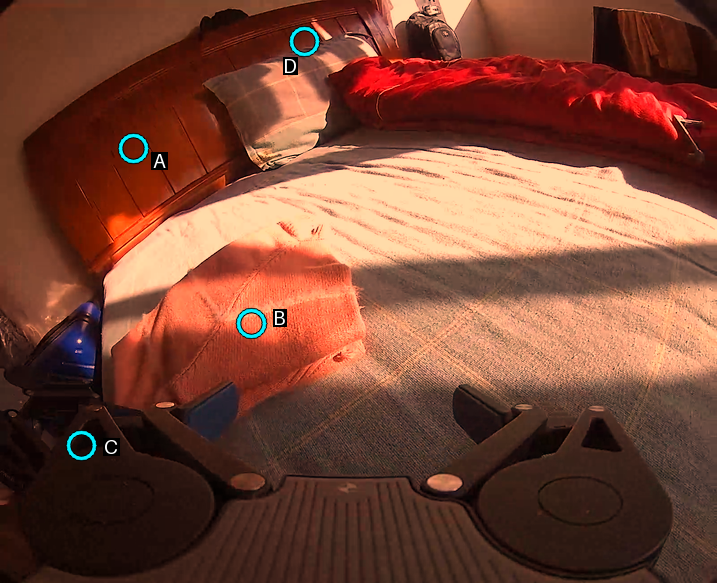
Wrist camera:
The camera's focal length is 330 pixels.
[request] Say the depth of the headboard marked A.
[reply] 0.790 meters
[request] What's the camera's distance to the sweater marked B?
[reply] 0.268 meters
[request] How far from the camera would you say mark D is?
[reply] 0.959 meters
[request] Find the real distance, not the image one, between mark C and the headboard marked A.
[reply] 1.076 meters
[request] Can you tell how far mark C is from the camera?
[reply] 0.061 meters
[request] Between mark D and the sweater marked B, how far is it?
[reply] 1.231 meters
